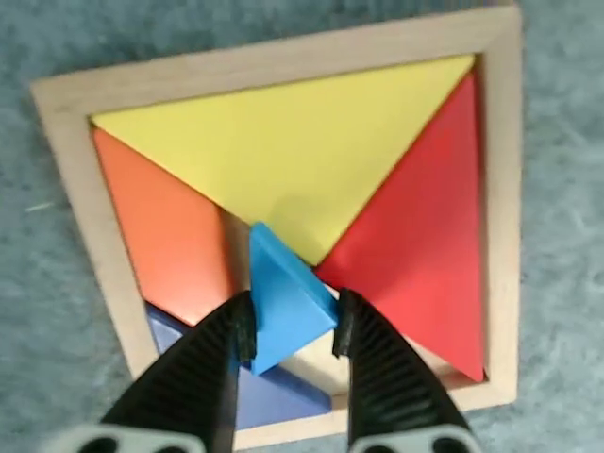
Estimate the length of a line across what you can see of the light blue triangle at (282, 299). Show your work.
Physical size ≈ 2.3 cm
Opposite edges: (251, 299), (335, 300)
Size in the image = √((335 − 251)² + (300 − 299)²) = 84 px
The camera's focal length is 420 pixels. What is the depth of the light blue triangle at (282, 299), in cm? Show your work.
Depth = focal length × physical size ÷ size in the image = 420 × 2.3 ÷ 84 = 11.5 cm
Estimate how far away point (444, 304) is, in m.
0.130
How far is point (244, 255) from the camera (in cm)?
12.2
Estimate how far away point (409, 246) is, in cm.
12.2
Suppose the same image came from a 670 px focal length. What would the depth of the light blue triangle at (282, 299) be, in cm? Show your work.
Depth = focal length × physical size ÷ size in the image = 670 × 2.3 ÷ 84 = 18.3 cm
